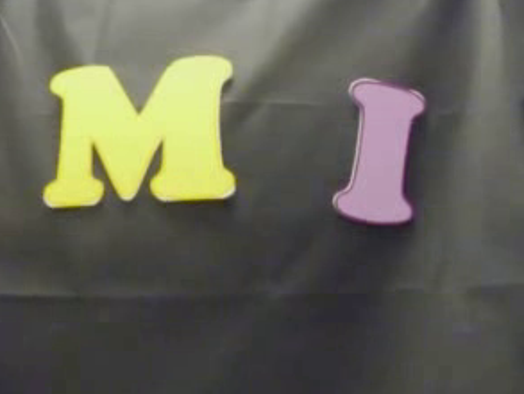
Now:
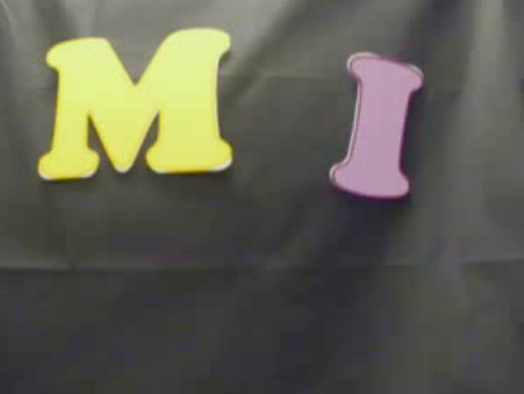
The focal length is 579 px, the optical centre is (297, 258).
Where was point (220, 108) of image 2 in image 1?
[223, 135]
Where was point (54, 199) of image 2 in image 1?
[59, 227]
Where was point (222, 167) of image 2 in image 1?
[226, 195]
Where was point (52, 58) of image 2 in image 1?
[56, 85]
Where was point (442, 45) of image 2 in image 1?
[443, 70]
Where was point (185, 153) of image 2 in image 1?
[188, 181]
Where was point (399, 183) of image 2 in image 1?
[402, 209]
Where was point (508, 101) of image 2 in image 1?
[510, 125]
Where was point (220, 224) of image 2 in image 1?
[224, 251]
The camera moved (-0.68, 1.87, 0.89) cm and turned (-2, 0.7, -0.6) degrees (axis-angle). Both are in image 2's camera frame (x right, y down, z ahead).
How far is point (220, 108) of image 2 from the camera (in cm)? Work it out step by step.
In image 1: (223, 135)
Lens distortion: too large to triangulate
Estimated depth ≈ 109.2 cm
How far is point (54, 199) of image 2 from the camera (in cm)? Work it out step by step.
In image 1: (59, 227)
Lens distortion: too large to triangulate
Estimated depth ≈ 109.2 cm
